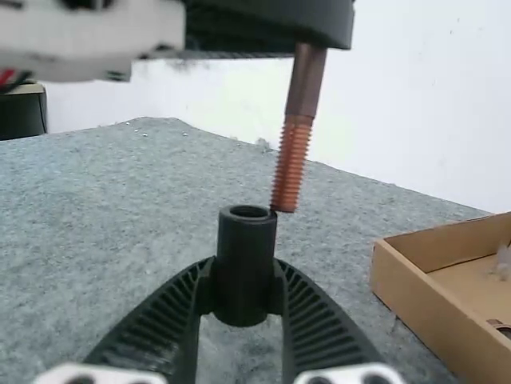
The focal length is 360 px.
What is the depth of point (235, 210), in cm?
12.1
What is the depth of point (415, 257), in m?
0.250
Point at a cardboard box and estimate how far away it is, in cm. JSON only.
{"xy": [422, 277], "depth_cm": 19.4}
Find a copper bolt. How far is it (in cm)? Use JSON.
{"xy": [293, 160], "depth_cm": 11.1}
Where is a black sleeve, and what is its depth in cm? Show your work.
Location: (243, 256)
Endpoints: (240, 326), (246, 205)
Size in the image = √((246 − 240)² + (326 − 205)²) = 121 px
Real size ≈ 3.9 cm
Distance = focal length × real size / size in the image = 360 × 3.9 / 121 = 11.6 cm
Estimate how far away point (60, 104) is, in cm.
94.3
